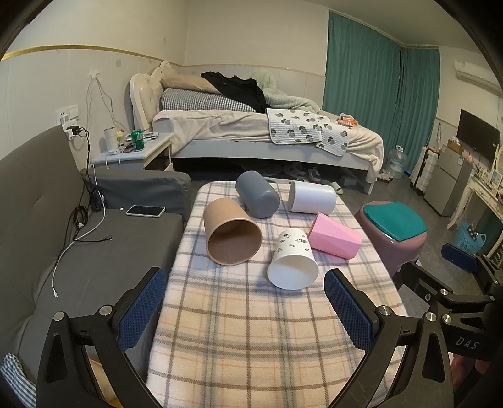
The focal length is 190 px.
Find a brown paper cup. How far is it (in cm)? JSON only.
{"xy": [233, 237], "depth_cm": 35.8}
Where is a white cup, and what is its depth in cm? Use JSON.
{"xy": [292, 269], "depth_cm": 25.9}
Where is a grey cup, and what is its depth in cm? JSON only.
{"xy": [257, 194], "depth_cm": 38.7}
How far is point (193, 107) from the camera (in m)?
1.35
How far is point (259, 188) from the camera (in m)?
0.40
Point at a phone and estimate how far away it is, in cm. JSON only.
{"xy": [137, 210], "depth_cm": 73.4}
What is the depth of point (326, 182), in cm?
168.1
